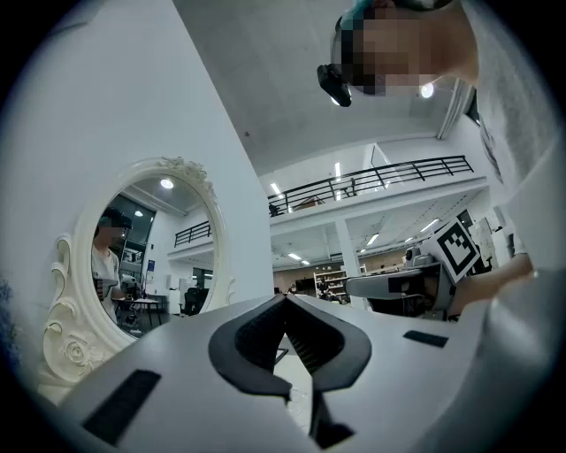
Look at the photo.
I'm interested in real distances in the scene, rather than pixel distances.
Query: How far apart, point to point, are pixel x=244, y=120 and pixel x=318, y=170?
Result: 2.9 m.
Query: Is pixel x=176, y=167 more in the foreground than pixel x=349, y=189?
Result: Yes.
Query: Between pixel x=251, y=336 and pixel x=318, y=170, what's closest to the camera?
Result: Pixel x=251, y=336.
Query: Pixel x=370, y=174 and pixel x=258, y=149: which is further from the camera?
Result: Pixel x=258, y=149.
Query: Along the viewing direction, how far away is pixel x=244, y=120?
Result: 3.2 m.
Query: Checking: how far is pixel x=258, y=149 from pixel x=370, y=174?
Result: 3.4 m.
